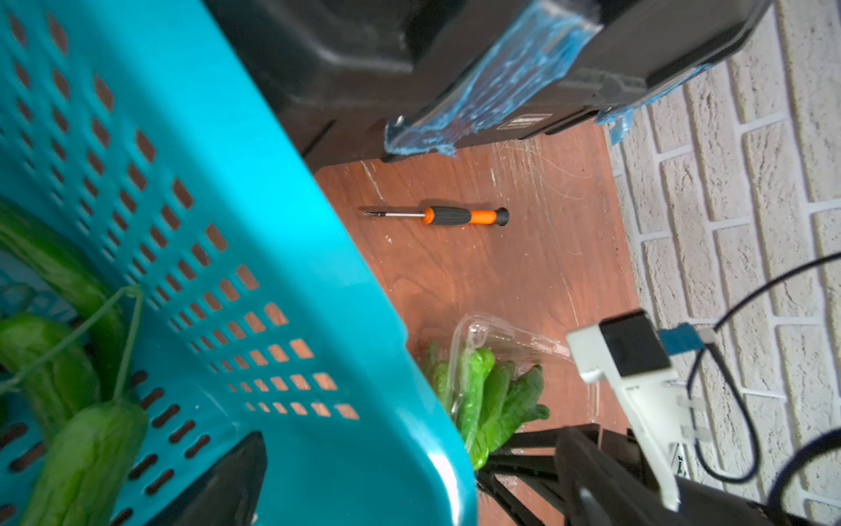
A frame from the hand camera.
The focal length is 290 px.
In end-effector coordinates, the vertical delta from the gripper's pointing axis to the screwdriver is 17 mm up.
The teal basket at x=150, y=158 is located 98 mm from the end effector's fingertips.
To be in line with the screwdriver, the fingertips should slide 27 mm to the right.
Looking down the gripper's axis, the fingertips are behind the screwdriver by 159 mm.
